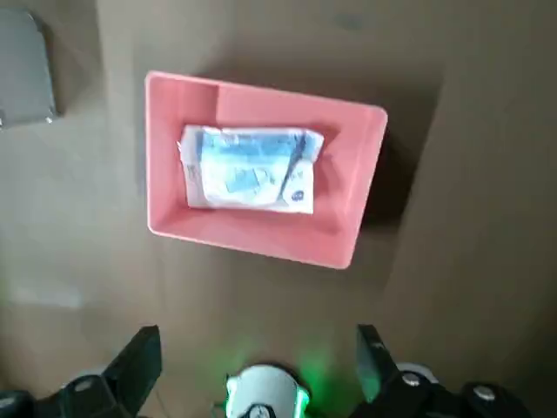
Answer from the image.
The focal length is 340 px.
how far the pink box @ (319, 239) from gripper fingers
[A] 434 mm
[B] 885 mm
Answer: A
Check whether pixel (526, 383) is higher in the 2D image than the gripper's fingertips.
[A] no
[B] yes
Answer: A
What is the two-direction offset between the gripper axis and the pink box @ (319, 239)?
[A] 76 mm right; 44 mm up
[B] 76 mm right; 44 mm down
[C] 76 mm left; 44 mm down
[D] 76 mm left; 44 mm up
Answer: B
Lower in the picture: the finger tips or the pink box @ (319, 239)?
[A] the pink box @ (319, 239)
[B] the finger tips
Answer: B
